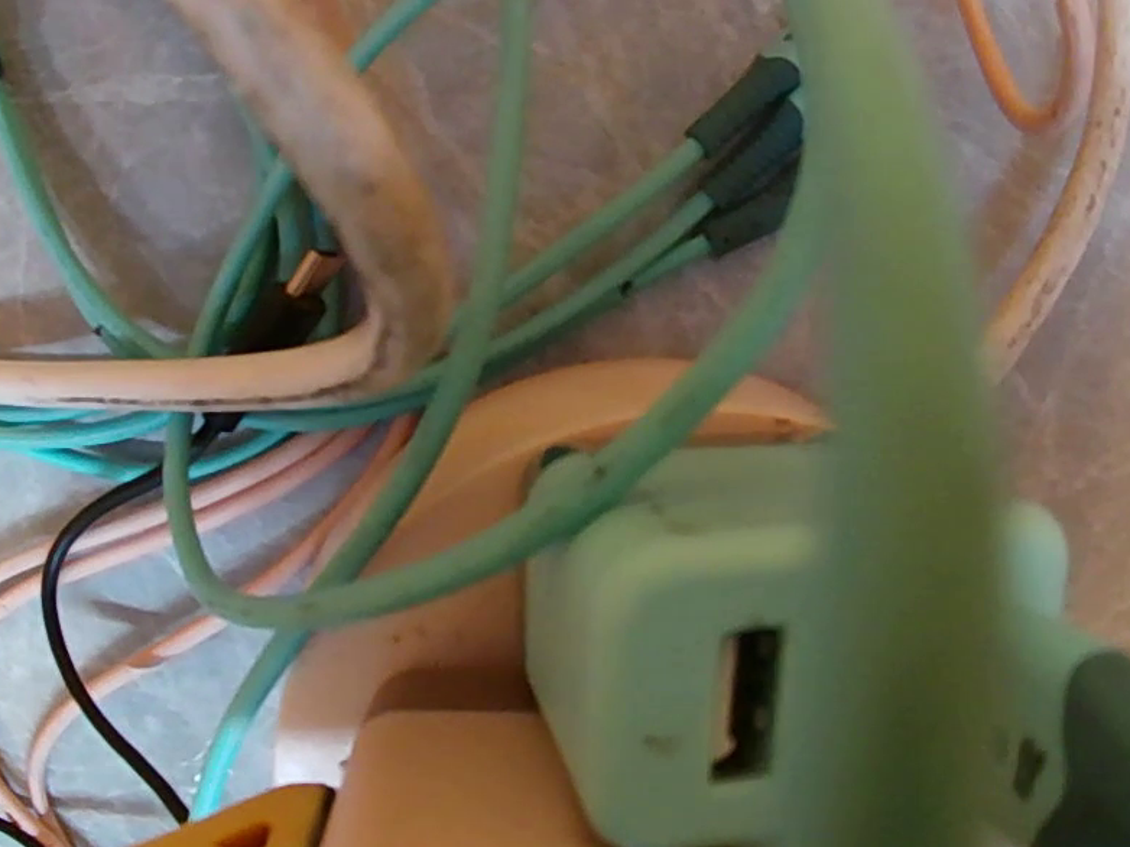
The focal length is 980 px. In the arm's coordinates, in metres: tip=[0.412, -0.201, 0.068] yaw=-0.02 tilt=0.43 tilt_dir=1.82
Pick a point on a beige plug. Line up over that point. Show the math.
Beige plug: at (444, 800)
Spot straight below the gripper: (388, 780)
Gap right in the image ≈ 0.007 m
Gap up in the image ≈ 0.008 m, ignoring height (the point only appears below the landing spot because of the viewpoint)
Image right, in the arm's axes = (cos(yaw), sin(yaw)) = (cos(-0.02), sin(-0.02)) = (1.000, -0.020)
Image up, in the arm's axes = (-sin(yaw), cos(yaw)) = (0.020, 1.000)
Move = gap right × image right + gap up × image up = 0.007 × (1.000, -0.020) + 0.008 × (0.020, 1.000) = (0.007, 0.008) m
Target = tip + move = (0.412, -0.201) + (0.007, 0.008) = (0.419, -0.193) m
Distance to move = √(0.007² + 0.008²) = 0.011 m
Already lined up (within 0.02 m)? 0.011 < 0.02, so yes
